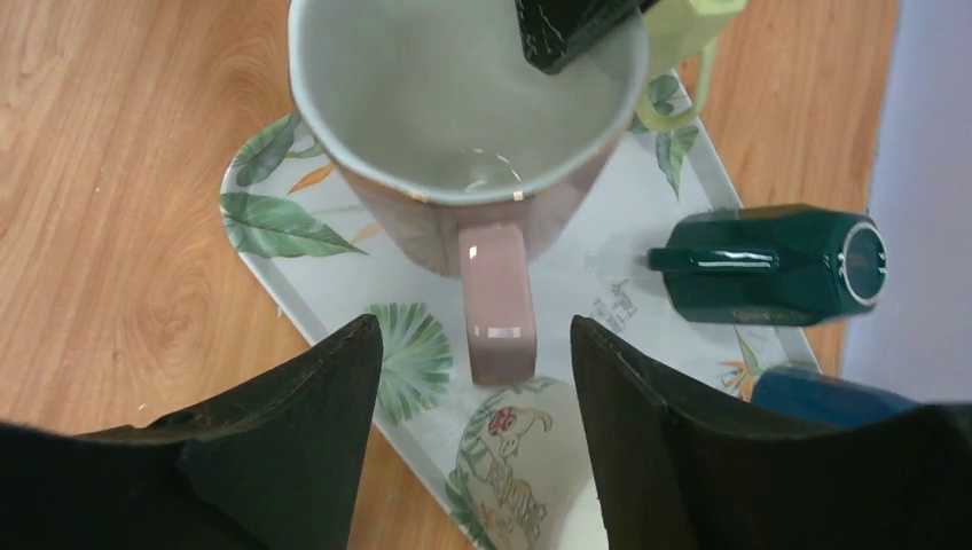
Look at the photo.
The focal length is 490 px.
Question: Would you advise leaving a smaller empty area for the handle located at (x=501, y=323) than for the dark teal mug located at (x=781, y=266) on a desk?
Options: yes | no
Answer: yes

Question: If this photo were placed immediately to the right of another photo, would the dark teal mug located at (x=781, y=266) be closer to the join than to this photo's outer edge?
Options: yes | no
Answer: no

Question: If a depth cutoff kept only the closer of the dark teal mug located at (x=781, y=266) and the handle, would the dark teal mug located at (x=781, y=266) be kept?
Options: no | yes
Answer: no

Question: Suppose a gap were cut just big enough for the handle to drop through. Could the dark teal mug located at (x=781, y=266) be dropped through it?
Options: no | yes
Answer: no

Question: If a photographer sorted just the pink mug located at (x=467, y=140) and the dark teal mug located at (x=781, y=266) into near and far layers, would the dark teal mug located at (x=781, y=266) go in the background or the foreground?
Options: the foreground | the background
Answer: the background

Question: For a person standing where the camera is and facing the same way, which hand, right or left, is nearer to the dark teal mug located at (x=781, y=266)?
Options: left | right
Answer: right

